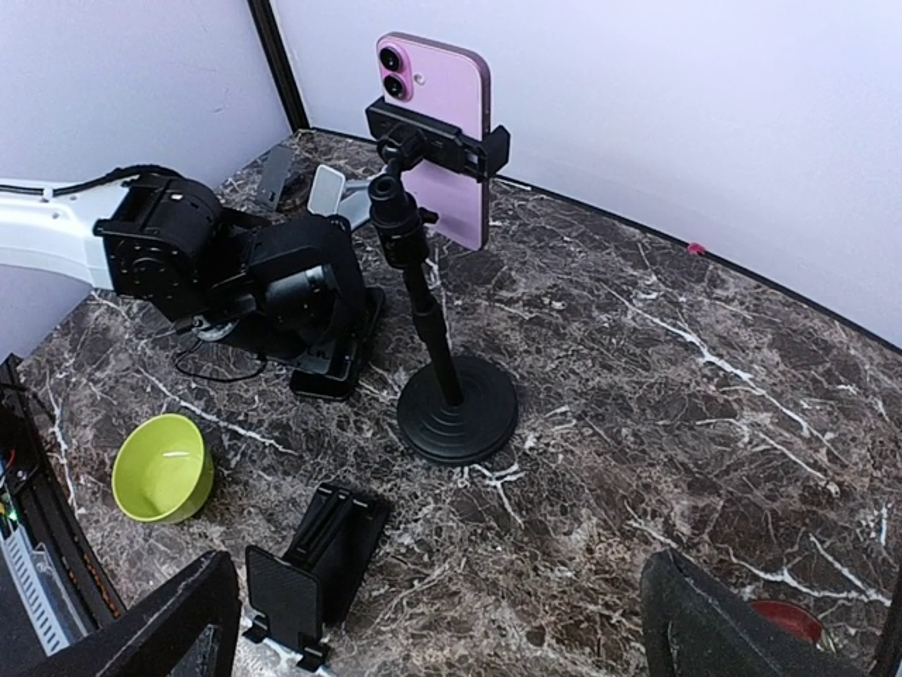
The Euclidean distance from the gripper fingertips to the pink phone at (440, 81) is 0.226 metres.
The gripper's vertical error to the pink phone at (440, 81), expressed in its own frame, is 0.110 metres up.
